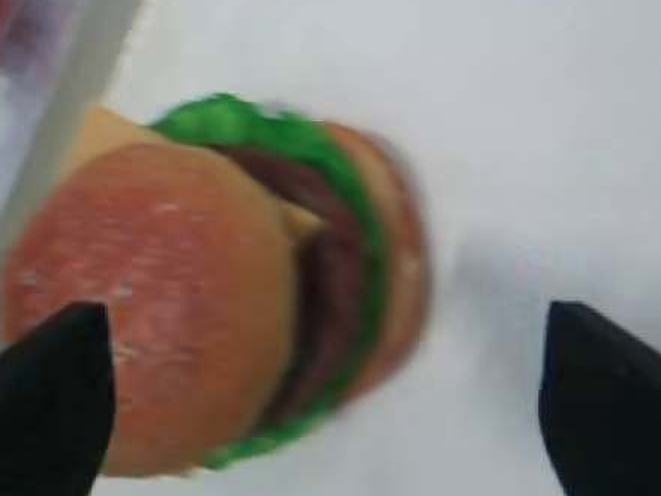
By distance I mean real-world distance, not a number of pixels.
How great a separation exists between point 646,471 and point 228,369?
0.110 meters

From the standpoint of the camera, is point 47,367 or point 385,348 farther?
point 385,348

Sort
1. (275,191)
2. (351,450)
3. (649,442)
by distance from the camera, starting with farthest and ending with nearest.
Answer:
(351,450) → (275,191) → (649,442)

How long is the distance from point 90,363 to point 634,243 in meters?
0.162

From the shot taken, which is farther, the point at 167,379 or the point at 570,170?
the point at 570,170

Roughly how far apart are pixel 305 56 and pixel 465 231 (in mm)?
82

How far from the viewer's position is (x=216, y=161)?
0.204 m

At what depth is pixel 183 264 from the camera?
180mm

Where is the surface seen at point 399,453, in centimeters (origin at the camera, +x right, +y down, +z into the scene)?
(2.3, 6.8, 25.0)

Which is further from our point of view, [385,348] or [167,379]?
[385,348]

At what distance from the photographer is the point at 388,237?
22.4cm

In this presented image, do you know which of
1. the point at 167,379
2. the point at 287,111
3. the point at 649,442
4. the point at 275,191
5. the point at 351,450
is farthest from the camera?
the point at 351,450

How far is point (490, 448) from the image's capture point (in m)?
0.237

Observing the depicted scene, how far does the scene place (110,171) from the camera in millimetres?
200

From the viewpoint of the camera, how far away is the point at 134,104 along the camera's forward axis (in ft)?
0.916

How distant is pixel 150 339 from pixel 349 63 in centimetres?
11.8

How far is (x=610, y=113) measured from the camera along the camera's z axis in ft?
0.695

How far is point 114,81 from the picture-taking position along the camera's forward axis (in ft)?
0.922

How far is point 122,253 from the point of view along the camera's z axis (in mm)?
184

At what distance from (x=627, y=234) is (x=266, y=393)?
113 mm

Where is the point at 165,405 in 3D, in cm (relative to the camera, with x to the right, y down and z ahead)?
(-4.0, 3.8, 17.9)

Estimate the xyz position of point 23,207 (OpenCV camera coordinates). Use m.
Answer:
(-0.119, -0.016, 0.283)

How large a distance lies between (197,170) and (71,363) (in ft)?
0.328
